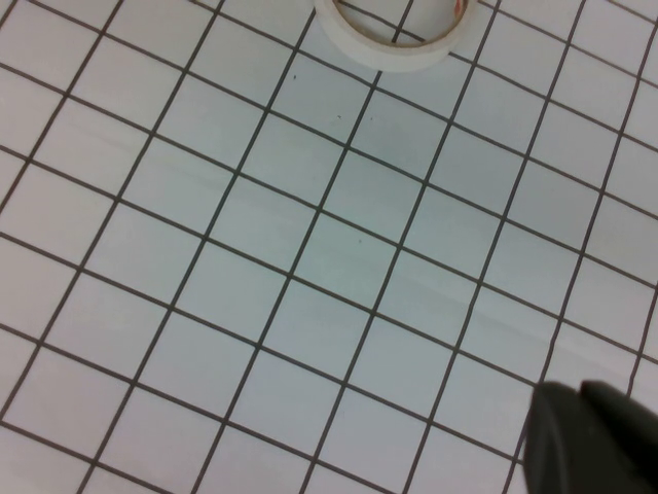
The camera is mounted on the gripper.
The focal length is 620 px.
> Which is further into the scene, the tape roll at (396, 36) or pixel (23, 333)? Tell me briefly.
The tape roll at (396, 36), I'd say.
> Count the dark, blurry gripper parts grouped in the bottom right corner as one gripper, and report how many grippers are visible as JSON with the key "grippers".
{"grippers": 1}
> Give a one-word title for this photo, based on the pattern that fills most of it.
Grid
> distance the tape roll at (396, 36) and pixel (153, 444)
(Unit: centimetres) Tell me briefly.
About 25.8 cm.
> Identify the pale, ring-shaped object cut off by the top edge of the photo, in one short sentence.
It looks like a roll of tape.
